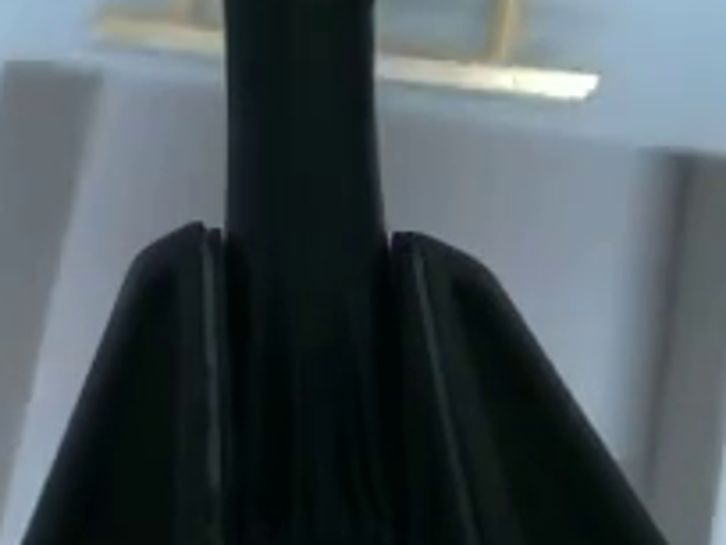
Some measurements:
Q1. What is the depth value of pixel (5, 55) (centimeters)? Round it.
A1. Roughly 50 centimetres.

Q2. What is the depth value of pixel (638, 236) (centimeters)? Round it.
A2. Roughly 65 centimetres.

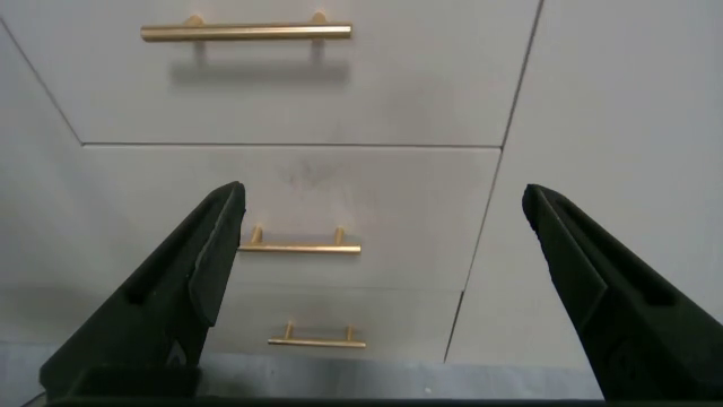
Q3. What is the depth value of pixel (620, 25) (centimeters)? Round it.
A3. Roughly 29 centimetres.

Q4. What is the depth value of pixel (43, 293) (centimeters)? Round it.
A4. Roughly 62 centimetres.

